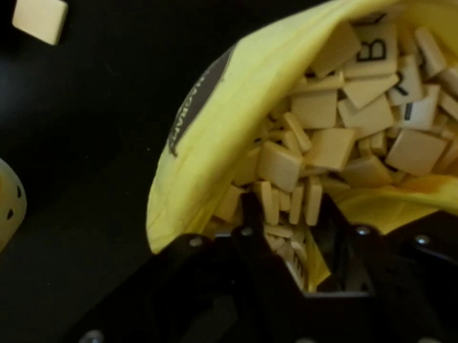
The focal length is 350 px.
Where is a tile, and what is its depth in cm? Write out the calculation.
Location: (417, 149)
Opposite edges: (394, 143), (436, 161)
Apparent size = √((436 - 394)² + (161 - 143)²) = 46 px
Real size ≈ 2.0 cm
Distance = focal length × real size / apparent size = 350 × 2.0 / 46 = 15.2 cm
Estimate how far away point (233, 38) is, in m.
0.154
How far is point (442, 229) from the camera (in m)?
0.193
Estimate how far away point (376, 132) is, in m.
0.144
